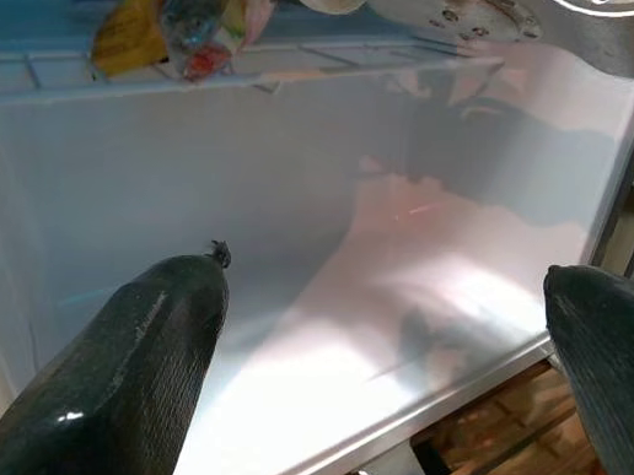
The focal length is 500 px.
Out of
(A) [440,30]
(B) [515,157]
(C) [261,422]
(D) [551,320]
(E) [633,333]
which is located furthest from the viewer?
(B) [515,157]

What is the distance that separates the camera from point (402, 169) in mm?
481

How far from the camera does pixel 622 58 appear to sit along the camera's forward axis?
14.2cm

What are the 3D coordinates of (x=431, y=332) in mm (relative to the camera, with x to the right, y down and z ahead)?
(85, 70, 365)

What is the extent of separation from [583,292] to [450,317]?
30.4cm

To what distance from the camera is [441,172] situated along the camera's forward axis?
17.54 inches

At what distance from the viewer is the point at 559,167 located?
0.349 meters

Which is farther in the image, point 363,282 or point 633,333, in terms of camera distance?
point 363,282

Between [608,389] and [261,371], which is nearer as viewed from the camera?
[608,389]

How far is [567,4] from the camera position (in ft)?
0.433

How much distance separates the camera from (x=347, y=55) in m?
0.374

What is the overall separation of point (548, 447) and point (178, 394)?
0.332 m

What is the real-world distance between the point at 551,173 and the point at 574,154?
0.076ft

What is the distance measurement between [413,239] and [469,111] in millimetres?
132

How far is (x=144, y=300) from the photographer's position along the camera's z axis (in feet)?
0.244

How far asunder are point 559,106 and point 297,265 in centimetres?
23.3

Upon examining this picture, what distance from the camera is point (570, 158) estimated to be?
340 millimetres

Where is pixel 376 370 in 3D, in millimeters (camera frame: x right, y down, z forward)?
(40, 88, 329)

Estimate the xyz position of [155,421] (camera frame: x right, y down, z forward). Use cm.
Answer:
(-2.2, 2.5, 6.9)

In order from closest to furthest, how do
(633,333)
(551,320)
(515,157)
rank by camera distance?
(633,333)
(551,320)
(515,157)

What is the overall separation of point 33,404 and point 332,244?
389 millimetres

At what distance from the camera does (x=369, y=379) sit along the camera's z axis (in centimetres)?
32.1
